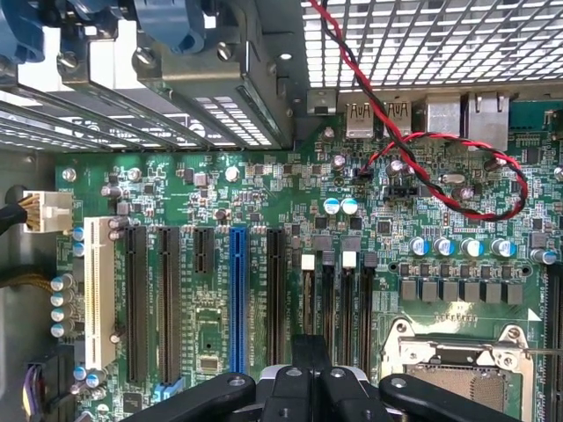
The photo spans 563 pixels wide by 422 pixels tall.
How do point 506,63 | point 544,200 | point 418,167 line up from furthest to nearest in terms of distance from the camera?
1. point 544,200
2. point 506,63
3. point 418,167

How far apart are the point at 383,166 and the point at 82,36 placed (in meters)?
0.14

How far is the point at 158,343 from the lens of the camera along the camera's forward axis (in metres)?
0.20

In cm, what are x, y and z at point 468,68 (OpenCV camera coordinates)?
(7.0, -5.5, 12.7)

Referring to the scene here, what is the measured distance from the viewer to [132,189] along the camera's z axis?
0.20 meters

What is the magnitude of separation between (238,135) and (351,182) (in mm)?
67

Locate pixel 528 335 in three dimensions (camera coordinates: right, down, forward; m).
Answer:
(0.129, 0.063, 0.179)

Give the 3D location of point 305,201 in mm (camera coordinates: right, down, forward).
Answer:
(14, -7, 191)

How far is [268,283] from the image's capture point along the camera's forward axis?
0.19 m

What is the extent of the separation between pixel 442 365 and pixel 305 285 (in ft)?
0.28

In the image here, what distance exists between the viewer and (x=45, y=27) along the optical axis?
8.4cm

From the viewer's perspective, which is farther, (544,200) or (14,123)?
(544,200)

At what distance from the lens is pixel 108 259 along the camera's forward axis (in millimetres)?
198

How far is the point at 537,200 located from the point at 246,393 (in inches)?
6.78

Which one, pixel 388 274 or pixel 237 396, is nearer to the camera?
pixel 237 396

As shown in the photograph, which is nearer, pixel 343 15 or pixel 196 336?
pixel 343 15

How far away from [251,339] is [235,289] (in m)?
0.03

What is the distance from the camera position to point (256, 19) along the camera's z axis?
8.9 centimetres

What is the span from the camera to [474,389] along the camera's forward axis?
0.595 ft

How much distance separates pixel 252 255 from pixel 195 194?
0.05m

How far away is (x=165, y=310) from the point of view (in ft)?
0.64

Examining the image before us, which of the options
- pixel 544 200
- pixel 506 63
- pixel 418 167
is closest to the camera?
pixel 418 167

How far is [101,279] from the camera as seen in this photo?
19.3 cm
